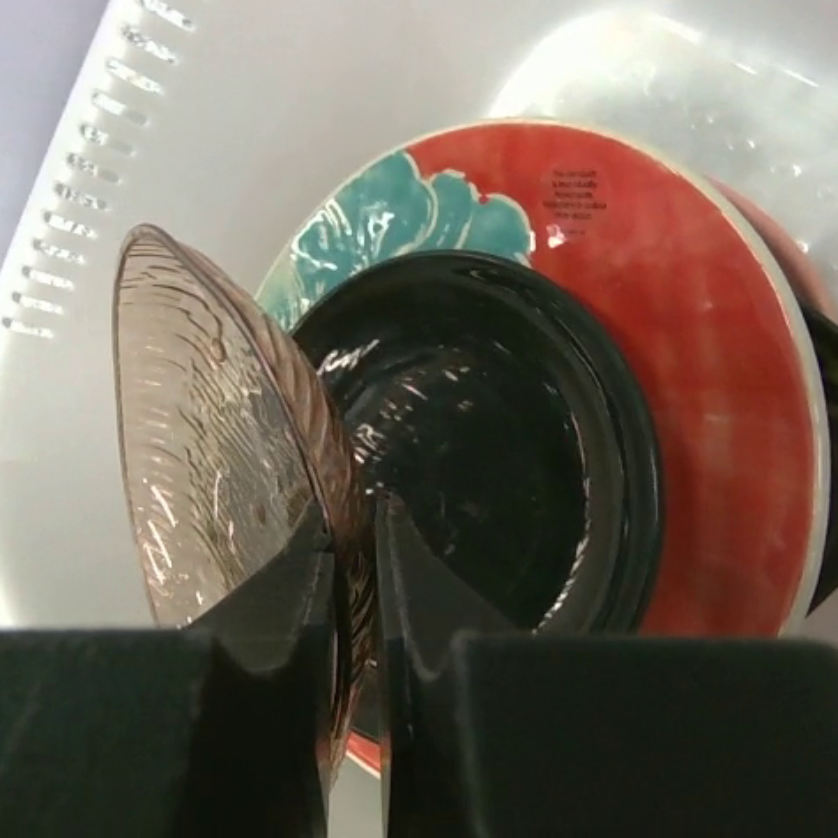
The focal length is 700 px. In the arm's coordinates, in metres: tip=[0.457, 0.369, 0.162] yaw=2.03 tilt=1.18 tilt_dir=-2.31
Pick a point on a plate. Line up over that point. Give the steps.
Plate: at (571, 202)
Spot straight below the gripper: (519, 517)
Error right in the picture ≈ 0.018 m
Error up in the picture ≈ 0.094 m
Picture right, in the arm's axes = (cos(yaw), sin(yaw)) = (cos(2.03), sin(2.03)) = (-0.443, 0.896)
Picture up, in the arm's axes = (-sin(yaw), cos(yaw)) = (-0.896, -0.443)
Move = error right × picture right + error up × picture up = 0.018 × (-0.443, 0.896) + 0.094 × (-0.896, -0.443) = (-0.092, -0.026) m
Goal = tip + move = (0.457, 0.369) + (-0.092, -0.026) = (0.365, 0.343) m
Distance to move = √((-0.092)² + (-0.026)²) = 0.096 m
Lined up already (within 0.02 m)? 0.096 ≥ 0.02, so no
